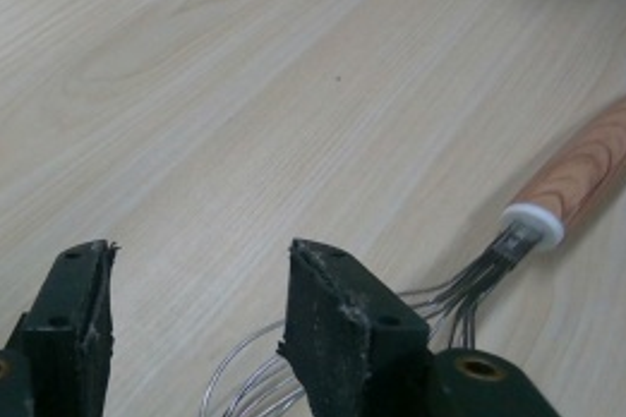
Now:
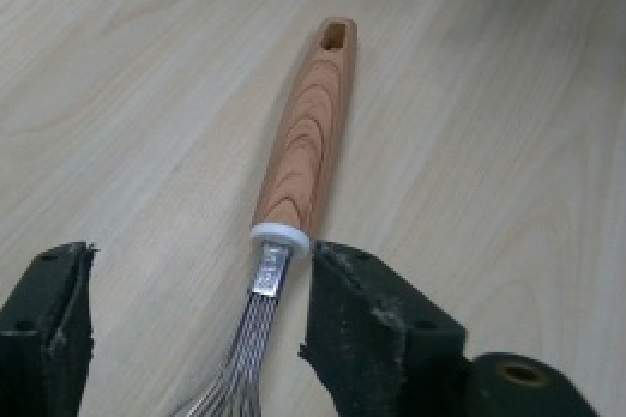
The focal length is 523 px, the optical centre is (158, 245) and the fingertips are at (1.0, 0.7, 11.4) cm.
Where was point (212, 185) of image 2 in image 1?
[261, 135]
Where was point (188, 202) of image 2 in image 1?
[240, 145]
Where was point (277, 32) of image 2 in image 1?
[327, 26]
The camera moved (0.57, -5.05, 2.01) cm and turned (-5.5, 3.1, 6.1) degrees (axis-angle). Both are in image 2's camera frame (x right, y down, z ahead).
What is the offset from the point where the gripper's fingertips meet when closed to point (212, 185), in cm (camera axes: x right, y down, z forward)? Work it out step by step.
Match in image 1: (261, 135)
Lens distortion: small
Without the rotation = (261, 135) rotated by (5.5, -3.1, -6.1) degrees = (219, 73)
Parallax in y = 73 - 185 = -112 px
Pixels from centre = 73 - 245 = -172 px
Depth = (focal length * move down - pixels from centre * move ahead) / parallax = (523 * (-5.05) - (-172) * 2.01) / (-112) = (-2641.15 - (-345.72)) / (-112) = -2295.43 / (-112) = 20.5 cm
Right of the camera = (x - centre x) * depth / focal length = (212 - 158) * 20.5 / 523 = 2.1 cm
Down from the camera = (y - centre y) * depth / focal length = (185 - 245) * 20.5 / 523 = -2.4 cm
From the fingertips = (right, down, depth) - fingertips = (2.1, -2.4, 20.5) - (1.0, 0.7, 11.4) = (1.1, -3.1, 9.1) cm
Between the fingers? no
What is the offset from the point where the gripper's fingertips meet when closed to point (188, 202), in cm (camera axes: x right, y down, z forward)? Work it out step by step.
Match in image 1: (240, 145)
Lens distortion: small
Without the rotation = (240, 145) rotated by (5.5, -3.1, -6.1) degrees = (199, 86)
Parallax in y = 86 - 202 = -116 px
Pixels from centre = 86 - 245 = -159 px
Depth = (focal length * move down - pixels from centre * move ahead) / parallax = (523 * (-5.05) - (-159) * 2.01) / (-116) = (-2641.15 - (-319.59)) / (-116) = -2321.56 / (-116) = 20.0 cm
Right of the camera = (x - centre x) * depth / focal length = (188 - 158) * 20.0 / 523 = 1.1 cm
Down from the camera = (y - centre y) * depth / focal length = (202 - 245) * 20.0 / 523 = -1.6 cm
From the fingertips = (right, down, depth) - fingertips = (1.1, -1.6, 20.0) - (1.0, 0.7, 11.4) = (0.1, -2.3, 8.6) cm
Between the fingers? no
